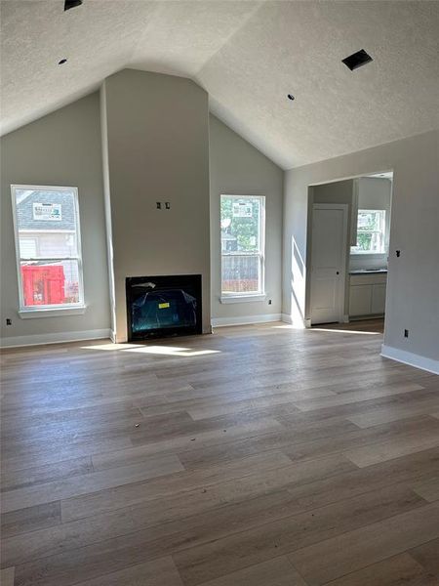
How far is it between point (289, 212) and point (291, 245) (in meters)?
0.57

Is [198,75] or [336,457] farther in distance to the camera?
[198,75]

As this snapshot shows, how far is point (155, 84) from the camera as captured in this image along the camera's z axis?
215 inches

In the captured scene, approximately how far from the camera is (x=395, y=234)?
462 cm

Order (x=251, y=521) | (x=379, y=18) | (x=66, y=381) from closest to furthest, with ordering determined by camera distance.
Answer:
(x=251, y=521) → (x=379, y=18) → (x=66, y=381)

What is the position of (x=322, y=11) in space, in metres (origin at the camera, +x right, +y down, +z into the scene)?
(0.87, -2.38, 3.33)

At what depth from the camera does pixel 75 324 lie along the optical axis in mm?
5809

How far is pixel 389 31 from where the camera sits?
323 cm

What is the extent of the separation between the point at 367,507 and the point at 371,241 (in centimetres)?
681

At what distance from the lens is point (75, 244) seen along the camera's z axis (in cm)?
571

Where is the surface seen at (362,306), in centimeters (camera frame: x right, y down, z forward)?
(256, 24, 705)

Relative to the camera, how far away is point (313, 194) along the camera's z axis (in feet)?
21.1

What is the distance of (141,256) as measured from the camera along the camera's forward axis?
5645mm

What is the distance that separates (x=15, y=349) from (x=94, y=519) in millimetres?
3932

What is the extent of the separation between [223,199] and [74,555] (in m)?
5.52

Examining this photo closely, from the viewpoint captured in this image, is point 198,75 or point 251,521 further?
point 198,75

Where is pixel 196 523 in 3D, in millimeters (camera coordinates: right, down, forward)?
(-119, 1194, 2047)

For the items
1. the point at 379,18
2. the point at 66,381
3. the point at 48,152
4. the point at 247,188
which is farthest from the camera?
the point at 247,188

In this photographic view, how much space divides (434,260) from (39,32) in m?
4.09

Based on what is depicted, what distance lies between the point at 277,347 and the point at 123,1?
4.09 meters

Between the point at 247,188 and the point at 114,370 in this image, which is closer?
the point at 114,370

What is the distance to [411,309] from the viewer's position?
4.50 metres

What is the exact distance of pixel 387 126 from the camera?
4.39m
